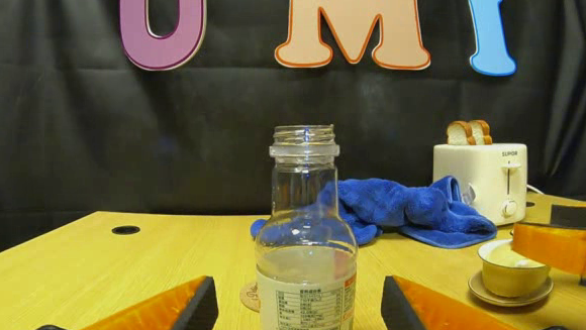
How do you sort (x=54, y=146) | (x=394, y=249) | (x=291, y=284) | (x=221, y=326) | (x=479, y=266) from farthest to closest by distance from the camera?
1. (x=54, y=146)
2. (x=394, y=249)
3. (x=479, y=266)
4. (x=221, y=326)
5. (x=291, y=284)

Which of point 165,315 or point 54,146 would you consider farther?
point 54,146

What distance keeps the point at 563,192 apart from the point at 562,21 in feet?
1.769

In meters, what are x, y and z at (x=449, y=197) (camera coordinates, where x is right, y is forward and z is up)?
(0.264, 0.502, -0.066)

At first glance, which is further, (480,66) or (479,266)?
(480,66)

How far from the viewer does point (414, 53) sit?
2.011 ft

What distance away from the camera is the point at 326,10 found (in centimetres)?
57.5

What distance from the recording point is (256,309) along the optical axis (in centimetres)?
28.9

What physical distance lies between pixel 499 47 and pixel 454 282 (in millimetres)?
660

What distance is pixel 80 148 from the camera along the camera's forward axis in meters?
0.593

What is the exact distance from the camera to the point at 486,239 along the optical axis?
41.8 cm

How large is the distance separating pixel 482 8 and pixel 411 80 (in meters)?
0.317

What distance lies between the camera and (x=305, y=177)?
16.0 centimetres

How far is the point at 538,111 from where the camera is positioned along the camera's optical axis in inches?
25.59

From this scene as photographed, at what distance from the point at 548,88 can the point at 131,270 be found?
3.234ft

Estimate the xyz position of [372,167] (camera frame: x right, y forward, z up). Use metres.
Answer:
(0.165, 0.659, -0.006)

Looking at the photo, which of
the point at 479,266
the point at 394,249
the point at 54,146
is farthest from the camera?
the point at 54,146

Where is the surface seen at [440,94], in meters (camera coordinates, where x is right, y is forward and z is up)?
(0.323, 0.642, 0.172)

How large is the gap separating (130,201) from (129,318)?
23.91 inches

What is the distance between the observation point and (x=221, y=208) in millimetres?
657

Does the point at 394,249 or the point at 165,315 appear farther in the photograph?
the point at 394,249

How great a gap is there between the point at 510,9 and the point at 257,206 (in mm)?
856

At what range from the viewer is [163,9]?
53.6 centimetres
